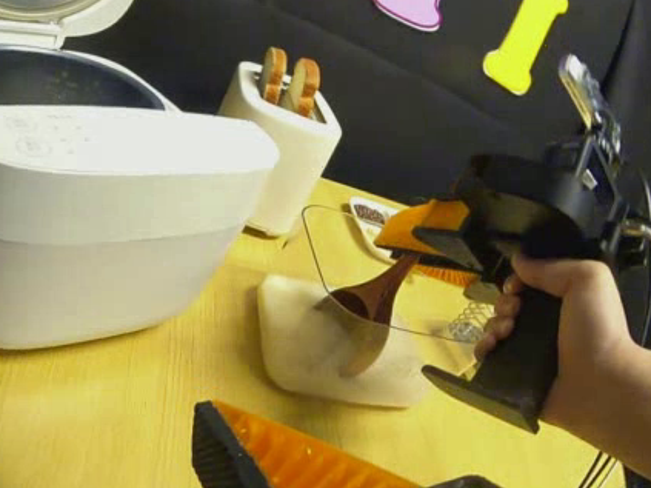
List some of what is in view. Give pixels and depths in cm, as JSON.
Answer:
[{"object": "wooden spoon", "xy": [370, 304], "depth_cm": 45.8}, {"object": "white rice cooker", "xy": [77, 219], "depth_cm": 22.1}]

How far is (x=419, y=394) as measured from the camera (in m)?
0.477

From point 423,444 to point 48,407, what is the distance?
0.355 metres

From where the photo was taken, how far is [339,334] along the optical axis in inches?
18.10

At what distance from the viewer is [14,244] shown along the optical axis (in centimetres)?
21.0

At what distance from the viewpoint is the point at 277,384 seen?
0.409m

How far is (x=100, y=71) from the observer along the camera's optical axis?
1.335 feet

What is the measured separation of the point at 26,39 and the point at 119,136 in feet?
0.911

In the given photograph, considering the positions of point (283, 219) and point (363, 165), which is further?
point (363, 165)

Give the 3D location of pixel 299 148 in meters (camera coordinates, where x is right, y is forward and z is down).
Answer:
(-0.026, 0.526, -0.114)

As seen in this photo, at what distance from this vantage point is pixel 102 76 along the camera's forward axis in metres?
0.409

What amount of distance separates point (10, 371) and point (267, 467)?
0.845ft

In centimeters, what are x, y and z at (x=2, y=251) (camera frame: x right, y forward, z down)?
(-16.1, 21.0, 0.8)

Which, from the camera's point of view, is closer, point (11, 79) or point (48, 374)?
point (48, 374)

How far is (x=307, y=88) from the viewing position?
53.1cm

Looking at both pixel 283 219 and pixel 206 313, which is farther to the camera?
pixel 283 219

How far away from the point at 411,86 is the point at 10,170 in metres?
0.801

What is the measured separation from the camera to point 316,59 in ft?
2.564
